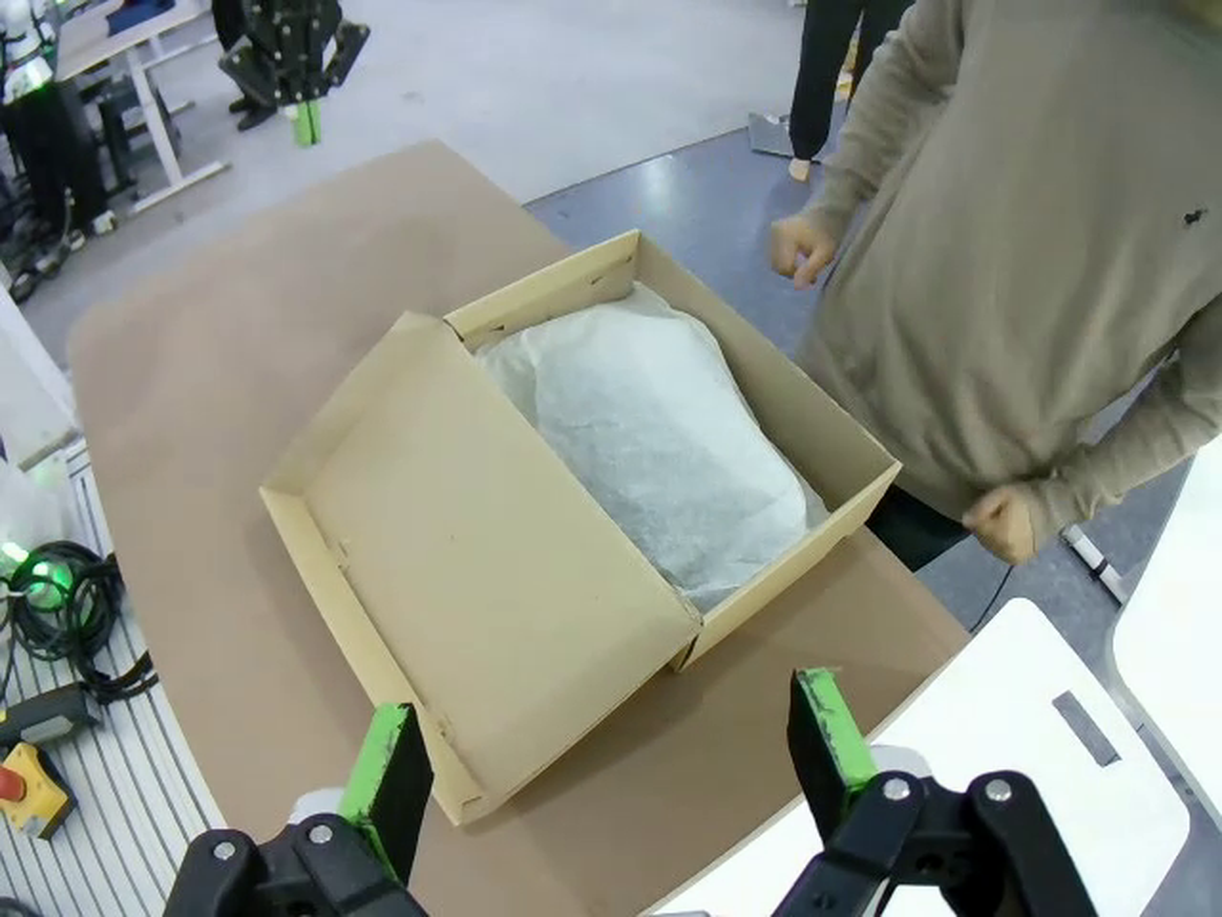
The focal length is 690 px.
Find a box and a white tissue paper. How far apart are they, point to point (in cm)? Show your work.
Box: at (482, 593), depth ≈ 48.8 cm
White tissue paper: at (625, 386), depth ≈ 56.2 cm
Difference in the image plane ≈ 18.9 cm
Depth difference = 56.2 - 48.8 = 7.4 cm
Total distance = sqrt(difference in the image plane^2 + depth difference^2) = sqrt(18.9^2 + 7.4^2) = 20.3 cm
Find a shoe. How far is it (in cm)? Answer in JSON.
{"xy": [252, 123], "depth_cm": 252.4}
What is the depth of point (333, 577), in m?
0.540
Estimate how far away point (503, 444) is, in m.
0.499
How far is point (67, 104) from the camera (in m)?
1.752
